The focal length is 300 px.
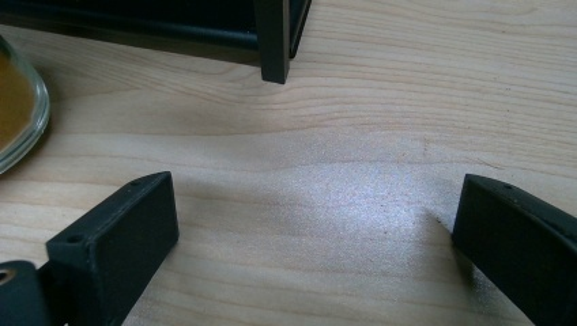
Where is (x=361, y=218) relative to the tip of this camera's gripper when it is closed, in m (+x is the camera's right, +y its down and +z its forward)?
(0.025, 0.019, 0.022)

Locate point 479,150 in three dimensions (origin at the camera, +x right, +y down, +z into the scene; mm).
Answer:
(94, -6, 145)

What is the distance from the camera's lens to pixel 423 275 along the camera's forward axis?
12.5 cm

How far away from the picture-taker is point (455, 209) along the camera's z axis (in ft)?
0.442

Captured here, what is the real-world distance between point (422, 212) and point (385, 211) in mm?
17

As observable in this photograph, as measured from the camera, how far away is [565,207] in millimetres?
133

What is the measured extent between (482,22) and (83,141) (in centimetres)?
23.7

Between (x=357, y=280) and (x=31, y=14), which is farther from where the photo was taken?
(x=31, y=14)

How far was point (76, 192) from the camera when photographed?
141 millimetres

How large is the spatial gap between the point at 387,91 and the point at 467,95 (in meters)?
0.042

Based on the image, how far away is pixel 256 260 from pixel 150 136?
84 millimetres

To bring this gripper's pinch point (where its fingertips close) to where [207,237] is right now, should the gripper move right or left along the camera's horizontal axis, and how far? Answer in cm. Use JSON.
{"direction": "left", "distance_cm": 4.5}

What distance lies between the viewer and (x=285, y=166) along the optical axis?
14.6 centimetres

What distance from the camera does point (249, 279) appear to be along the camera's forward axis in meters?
0.126

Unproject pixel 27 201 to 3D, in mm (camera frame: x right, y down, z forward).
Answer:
(-124, 19, 140)

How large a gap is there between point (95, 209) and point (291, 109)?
0.349ft

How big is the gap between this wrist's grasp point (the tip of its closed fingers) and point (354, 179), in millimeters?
37

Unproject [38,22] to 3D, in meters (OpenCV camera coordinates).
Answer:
(-0.157, -0.089, 0.185)

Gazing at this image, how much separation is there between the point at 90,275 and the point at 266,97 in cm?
12.0

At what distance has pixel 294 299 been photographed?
0.123m

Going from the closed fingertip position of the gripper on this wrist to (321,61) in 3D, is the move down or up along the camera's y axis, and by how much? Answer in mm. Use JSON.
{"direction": "up", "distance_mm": 65}

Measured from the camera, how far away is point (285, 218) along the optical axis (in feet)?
0.446

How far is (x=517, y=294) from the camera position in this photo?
7.5cm
